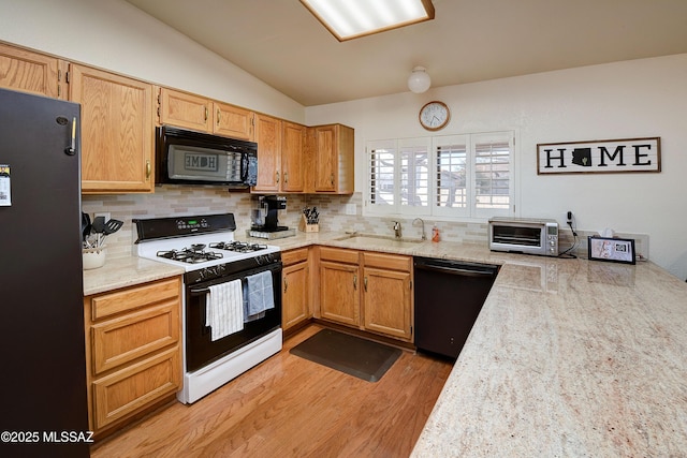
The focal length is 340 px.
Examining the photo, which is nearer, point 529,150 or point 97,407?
point 97,407

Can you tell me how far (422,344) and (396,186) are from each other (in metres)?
1.53

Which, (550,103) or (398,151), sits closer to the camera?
(550,103)

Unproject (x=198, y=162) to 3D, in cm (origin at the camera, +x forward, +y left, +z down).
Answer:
(244, 104, -48)

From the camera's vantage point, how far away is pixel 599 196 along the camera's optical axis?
2586mm

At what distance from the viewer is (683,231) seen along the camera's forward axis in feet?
7.76

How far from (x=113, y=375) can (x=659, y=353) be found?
2328mm

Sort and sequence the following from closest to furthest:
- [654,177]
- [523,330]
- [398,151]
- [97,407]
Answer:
[523,330] < [97,407] < [654,177] < [398,151]

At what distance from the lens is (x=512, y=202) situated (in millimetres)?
2896

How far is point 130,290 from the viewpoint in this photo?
183cm

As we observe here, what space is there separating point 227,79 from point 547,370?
309 cm

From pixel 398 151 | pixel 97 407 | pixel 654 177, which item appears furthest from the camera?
pixel 398 151

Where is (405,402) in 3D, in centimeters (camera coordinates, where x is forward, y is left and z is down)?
(219, -40, 112)

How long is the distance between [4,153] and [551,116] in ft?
10.8

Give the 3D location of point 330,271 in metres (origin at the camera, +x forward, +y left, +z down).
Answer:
(3.19, 0.13, 0.40)

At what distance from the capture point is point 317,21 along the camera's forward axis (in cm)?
235

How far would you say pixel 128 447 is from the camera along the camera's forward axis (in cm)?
177

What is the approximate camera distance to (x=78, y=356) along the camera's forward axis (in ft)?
4.78

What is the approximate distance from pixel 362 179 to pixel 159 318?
2341 mm

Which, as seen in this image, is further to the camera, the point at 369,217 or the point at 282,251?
the point at 369,217

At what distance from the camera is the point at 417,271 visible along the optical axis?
8.95ft

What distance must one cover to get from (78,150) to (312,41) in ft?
6.02

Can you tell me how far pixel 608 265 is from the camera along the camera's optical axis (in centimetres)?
229
